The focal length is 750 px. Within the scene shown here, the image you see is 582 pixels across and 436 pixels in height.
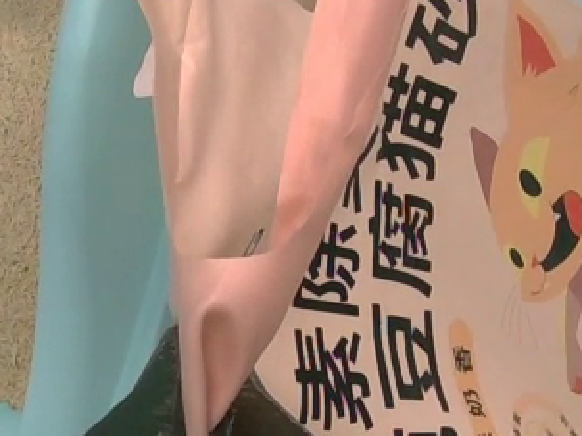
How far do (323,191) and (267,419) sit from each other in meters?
0.04

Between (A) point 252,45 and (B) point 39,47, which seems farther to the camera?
(B) point 39,47

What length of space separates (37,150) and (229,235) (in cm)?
43.5

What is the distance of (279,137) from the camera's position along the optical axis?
12.0cm

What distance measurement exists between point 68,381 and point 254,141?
0.25 m

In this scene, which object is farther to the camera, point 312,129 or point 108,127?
point 108,127

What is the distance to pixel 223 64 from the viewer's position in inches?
4.70

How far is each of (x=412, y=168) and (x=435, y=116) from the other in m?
0.02

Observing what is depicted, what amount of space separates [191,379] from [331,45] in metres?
0.06

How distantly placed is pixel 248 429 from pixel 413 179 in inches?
4.48

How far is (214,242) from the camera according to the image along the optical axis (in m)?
0.11

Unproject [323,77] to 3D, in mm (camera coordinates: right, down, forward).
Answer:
(5, -22, 119)

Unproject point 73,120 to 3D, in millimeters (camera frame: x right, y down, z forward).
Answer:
(-90, -41, 304)

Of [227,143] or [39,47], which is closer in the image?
[227,143]

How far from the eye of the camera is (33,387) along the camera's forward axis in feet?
1.07

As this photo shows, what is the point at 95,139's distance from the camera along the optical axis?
0.31 metres

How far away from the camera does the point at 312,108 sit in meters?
0.12

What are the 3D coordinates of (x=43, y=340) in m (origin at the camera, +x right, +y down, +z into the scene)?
(-0.110, 0.055, 0.324)

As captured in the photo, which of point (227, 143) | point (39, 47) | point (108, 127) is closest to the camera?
point (227, 143)

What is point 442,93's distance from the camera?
0.676 ft

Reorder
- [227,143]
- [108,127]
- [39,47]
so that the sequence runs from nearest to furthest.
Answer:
[227,143] < [108,127] < [39,47]

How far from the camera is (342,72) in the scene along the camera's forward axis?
0.391ft

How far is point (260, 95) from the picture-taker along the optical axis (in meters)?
0.12
